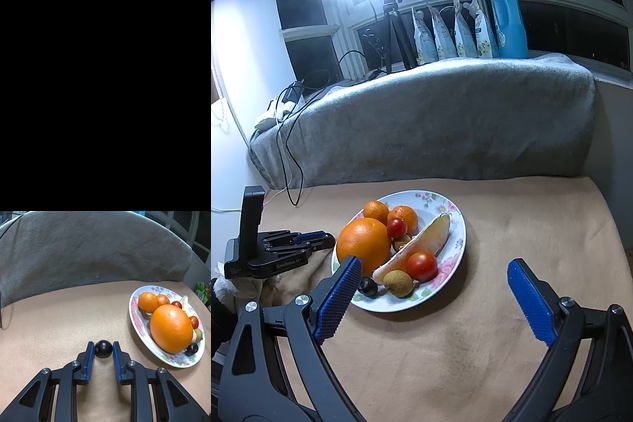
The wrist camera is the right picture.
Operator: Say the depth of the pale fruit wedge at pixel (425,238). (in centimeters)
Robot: 21.9 centimeters
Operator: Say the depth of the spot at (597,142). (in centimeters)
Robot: 19.7 centimeters
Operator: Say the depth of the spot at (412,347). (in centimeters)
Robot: 16.4 centimeters
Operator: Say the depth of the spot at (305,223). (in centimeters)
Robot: 36.1 centimeters
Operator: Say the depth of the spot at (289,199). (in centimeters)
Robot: 45.6 centimeters
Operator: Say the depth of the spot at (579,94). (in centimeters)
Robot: 16.5 centimeters
